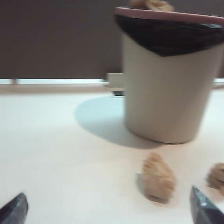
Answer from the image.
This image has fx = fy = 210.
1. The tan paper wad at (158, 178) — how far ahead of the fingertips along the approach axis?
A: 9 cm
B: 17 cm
B
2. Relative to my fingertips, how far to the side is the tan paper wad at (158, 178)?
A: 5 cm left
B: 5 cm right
B
